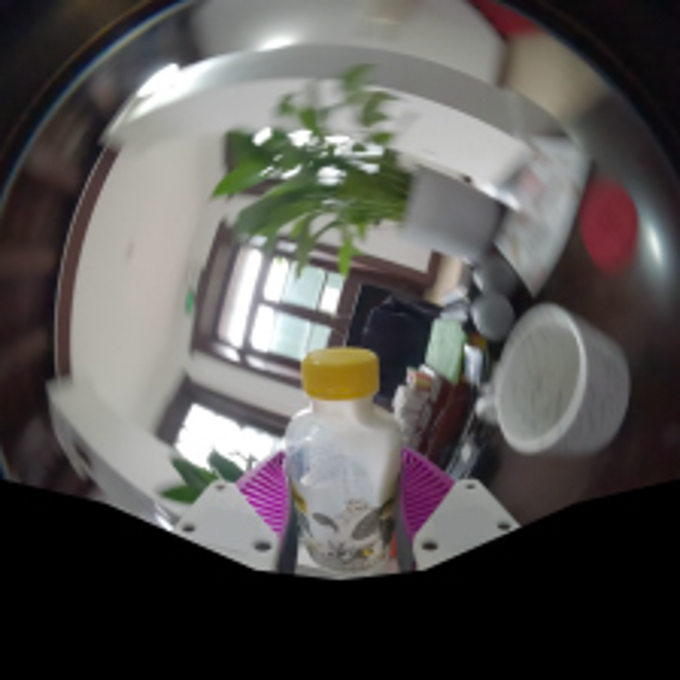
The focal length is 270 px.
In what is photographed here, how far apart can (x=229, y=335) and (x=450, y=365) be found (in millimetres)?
4016

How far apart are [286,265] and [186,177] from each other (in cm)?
202.0

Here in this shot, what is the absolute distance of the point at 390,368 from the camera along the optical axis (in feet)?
3.070

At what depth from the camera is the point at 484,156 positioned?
0.863m

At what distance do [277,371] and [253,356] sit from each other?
55.8 centimetres

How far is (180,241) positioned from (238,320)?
153.8cm

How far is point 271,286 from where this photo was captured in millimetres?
3868

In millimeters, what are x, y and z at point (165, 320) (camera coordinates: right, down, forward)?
(-2382, -254, 3032)

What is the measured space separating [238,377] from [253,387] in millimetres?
262

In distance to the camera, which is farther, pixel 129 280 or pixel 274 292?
pixel 274 292

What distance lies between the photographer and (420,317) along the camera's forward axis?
880 mm

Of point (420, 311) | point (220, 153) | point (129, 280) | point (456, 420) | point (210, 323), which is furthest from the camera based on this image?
point (210, 323)

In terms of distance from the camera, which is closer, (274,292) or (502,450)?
(502,450)

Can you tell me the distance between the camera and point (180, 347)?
3.491 metres

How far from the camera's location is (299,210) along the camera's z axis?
46.7cm

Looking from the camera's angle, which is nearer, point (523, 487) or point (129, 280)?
point (523, 487)

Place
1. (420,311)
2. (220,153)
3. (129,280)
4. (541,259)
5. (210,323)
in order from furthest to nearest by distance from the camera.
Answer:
(210,323)
(220,153)
(129,280)
(420,311)
(541,259)

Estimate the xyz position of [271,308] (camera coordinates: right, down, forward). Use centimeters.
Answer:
(-103.8, -46.3, 388.3)

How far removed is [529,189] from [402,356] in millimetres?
707

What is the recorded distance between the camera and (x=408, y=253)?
132.79 inches

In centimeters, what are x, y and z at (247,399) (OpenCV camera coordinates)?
(-134.6, 86.6, 360.1)

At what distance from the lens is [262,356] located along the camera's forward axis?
12.817 ft

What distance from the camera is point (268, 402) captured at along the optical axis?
3.593m
